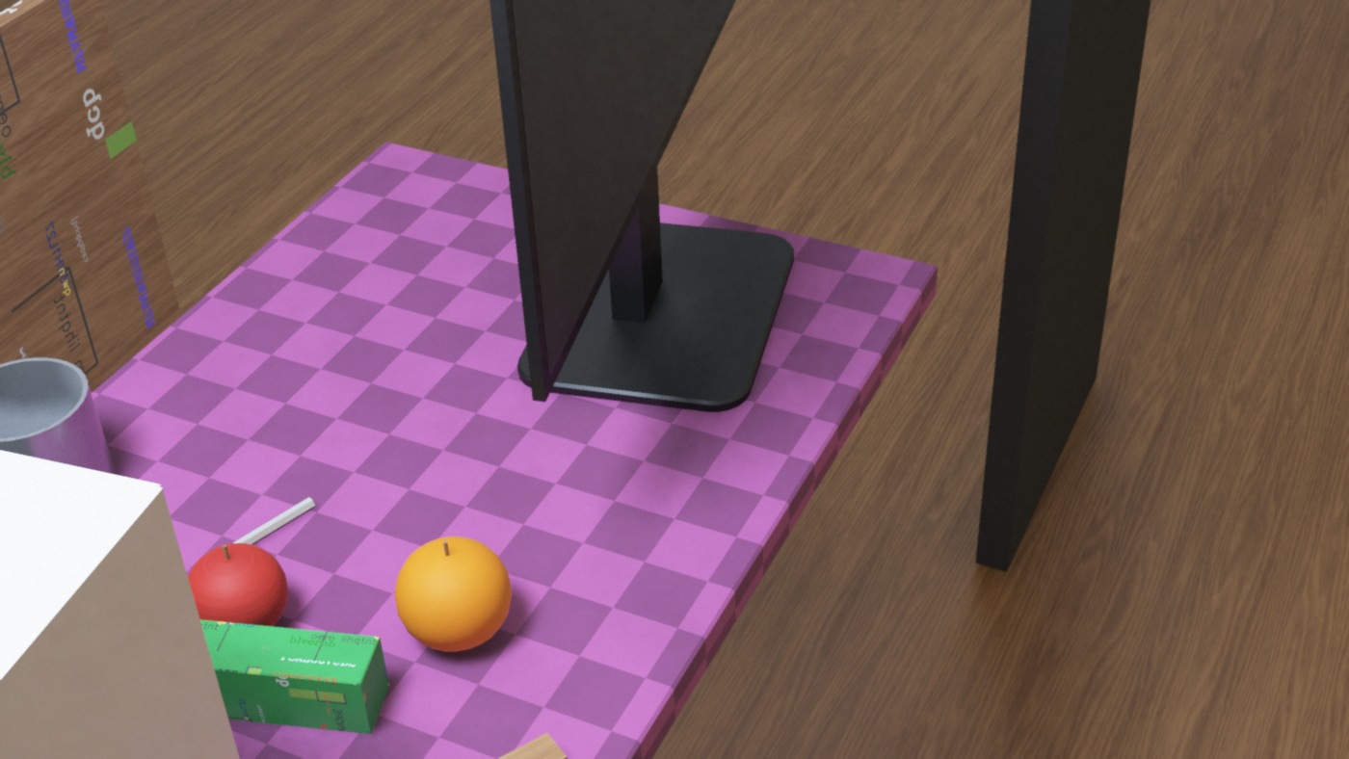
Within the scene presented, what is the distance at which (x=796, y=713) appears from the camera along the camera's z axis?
84.07 inches

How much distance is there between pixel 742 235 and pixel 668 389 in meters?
0.203

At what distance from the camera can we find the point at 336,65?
139.51 inches

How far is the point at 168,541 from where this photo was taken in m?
0.742

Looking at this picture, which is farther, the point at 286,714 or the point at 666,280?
the point at 666,280

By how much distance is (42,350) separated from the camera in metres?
1.633

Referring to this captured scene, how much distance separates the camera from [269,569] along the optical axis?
3.372 feet

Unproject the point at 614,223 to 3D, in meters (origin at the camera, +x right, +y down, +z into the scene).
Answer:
(-0.039, -0.100, 1.112)

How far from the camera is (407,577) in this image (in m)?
1.007

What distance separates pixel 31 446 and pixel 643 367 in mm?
411

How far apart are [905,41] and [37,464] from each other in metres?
2.983

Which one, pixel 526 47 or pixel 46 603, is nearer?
pixel 46 603

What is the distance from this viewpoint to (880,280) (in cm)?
132.5

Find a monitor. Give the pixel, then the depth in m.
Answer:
[586, 192], 1.038 m

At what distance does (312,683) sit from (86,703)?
10.49 inches

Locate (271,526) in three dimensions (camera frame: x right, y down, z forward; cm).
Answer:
(-26.0, 9.5, 111.8)

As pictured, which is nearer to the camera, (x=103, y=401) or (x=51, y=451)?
(x=51, y=451)

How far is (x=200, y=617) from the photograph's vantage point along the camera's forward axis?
1017mm
